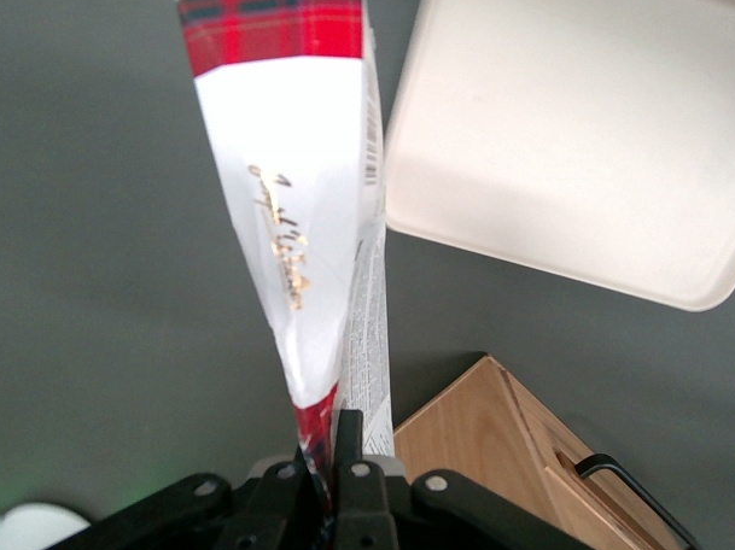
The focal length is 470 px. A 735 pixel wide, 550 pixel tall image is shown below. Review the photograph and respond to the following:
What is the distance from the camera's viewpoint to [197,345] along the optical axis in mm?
530

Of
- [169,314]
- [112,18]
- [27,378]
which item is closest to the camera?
[112,18]

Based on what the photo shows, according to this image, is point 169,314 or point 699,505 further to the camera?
point 699,505

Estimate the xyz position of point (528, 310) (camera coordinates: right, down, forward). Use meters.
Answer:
(0.171, 0.038, 0.499)

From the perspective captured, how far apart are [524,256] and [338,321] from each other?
403 millimetres

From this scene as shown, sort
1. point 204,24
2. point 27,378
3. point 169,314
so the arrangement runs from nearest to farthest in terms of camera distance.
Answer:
1. point 204,24
2. point 169,314
3. point 27,378

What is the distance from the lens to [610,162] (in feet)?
1.44

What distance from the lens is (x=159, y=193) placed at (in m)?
0.47

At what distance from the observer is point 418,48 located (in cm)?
40.9

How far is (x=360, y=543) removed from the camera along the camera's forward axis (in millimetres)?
83

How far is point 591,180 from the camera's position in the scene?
445 mm

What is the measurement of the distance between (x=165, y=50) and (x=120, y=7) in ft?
0.16

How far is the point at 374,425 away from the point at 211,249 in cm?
34.8

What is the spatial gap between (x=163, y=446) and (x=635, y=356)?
1.882 ft

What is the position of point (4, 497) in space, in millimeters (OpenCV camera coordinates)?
(-494, 303, 629)

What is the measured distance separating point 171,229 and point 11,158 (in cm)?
16.7

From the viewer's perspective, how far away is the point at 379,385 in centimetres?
19.5

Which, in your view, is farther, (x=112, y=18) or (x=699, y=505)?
(x=699, y=505)

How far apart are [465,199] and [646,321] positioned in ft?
0.79

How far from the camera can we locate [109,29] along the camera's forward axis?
1.362 feet

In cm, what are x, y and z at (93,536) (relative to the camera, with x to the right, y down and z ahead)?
(-5.5, 5.2, 9.2)

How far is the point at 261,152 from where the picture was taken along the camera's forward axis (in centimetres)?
9.7

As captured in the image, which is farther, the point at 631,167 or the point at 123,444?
the point at 123,444
